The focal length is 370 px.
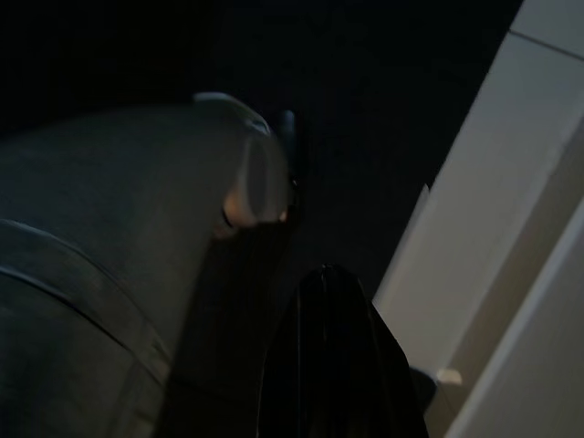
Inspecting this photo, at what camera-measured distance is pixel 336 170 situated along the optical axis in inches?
24.52

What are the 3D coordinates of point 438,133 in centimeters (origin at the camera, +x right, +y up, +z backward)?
(23.8, 13.4, -60.0)

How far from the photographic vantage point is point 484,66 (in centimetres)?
57.6

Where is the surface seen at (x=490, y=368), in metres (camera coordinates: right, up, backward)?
(0.294, -0.228, -0.543)

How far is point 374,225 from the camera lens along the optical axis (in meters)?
0.632

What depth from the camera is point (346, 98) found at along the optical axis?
0.594 m

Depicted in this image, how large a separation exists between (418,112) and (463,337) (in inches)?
15.23

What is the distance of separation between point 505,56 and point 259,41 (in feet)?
1.276

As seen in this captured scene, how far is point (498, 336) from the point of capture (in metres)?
0.556

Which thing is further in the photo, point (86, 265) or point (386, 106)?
point (386, 106)

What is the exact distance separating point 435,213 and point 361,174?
0.144 meters

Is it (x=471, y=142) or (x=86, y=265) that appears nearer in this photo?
(x=86, y=265)

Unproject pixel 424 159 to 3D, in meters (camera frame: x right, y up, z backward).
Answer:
(0.219, 0.094, -0.611)

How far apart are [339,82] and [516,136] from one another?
0.988 ft

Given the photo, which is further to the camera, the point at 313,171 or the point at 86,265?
the point at 313,171

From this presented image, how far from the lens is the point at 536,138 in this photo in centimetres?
58.9

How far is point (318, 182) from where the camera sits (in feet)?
2.049

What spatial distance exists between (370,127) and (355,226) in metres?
0.169

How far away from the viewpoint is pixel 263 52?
1.901 ft

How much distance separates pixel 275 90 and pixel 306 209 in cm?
20.3

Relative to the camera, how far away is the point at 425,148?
0.607 meters
